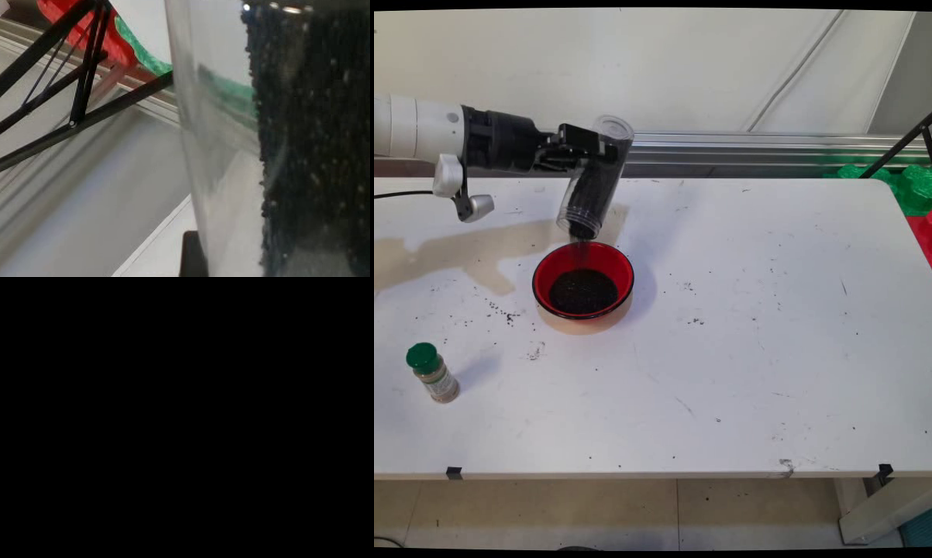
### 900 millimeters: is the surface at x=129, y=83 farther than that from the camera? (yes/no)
Yes

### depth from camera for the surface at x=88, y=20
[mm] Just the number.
1036

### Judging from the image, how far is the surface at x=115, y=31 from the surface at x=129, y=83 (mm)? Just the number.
113

